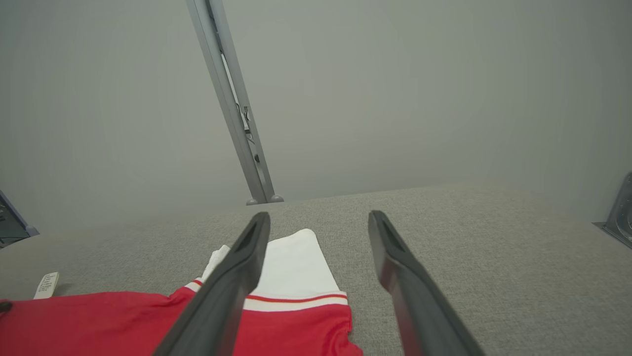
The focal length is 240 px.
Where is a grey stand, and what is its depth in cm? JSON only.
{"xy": [214, 37], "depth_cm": 55.5}
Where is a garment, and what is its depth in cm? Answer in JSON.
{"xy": [115, 323], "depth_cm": 21.8}
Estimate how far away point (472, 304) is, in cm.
19.0
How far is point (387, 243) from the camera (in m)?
0.086
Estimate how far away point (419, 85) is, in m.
0.553
